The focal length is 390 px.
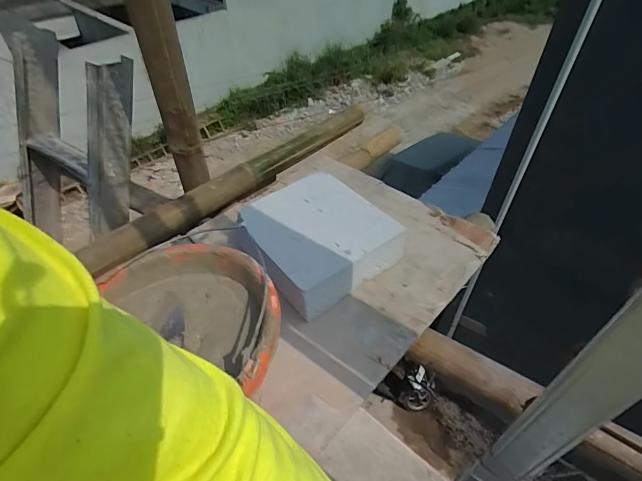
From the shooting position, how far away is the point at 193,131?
0.782m

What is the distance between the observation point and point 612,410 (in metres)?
0.248

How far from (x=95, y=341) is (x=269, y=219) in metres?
0.488

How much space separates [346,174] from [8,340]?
2.457ft

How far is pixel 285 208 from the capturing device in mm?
656

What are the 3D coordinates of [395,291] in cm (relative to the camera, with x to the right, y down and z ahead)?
(11.6, 8.1, 60.7)

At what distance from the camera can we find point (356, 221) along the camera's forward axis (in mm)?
601

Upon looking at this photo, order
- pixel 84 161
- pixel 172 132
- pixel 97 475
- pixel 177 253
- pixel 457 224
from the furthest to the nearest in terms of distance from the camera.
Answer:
pixel 84 161 → pixel 172 132 → pixel 457 224 → pixel 177 253 → pixel 97 475

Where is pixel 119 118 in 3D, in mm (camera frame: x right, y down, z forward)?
(-441, -268, 850)

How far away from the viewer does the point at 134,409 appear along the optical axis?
0.488 ft

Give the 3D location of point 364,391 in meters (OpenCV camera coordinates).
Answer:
(0.056, 0.195, 0.498)

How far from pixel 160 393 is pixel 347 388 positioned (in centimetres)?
37.8

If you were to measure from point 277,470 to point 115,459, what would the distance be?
0.082 meters

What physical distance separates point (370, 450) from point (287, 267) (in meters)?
2.136

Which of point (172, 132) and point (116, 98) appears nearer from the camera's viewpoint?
point (172, 132)

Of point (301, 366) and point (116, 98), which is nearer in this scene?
point (301, 366)

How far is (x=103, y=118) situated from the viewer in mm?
842

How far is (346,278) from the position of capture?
56.3 centimetres

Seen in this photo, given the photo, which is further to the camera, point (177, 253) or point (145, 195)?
point (145, 195)

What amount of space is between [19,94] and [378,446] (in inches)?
91.87

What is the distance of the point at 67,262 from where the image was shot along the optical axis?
0.537 feet

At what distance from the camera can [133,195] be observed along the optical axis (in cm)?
95.5

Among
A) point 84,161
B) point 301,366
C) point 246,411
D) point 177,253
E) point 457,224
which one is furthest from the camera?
point 84,161
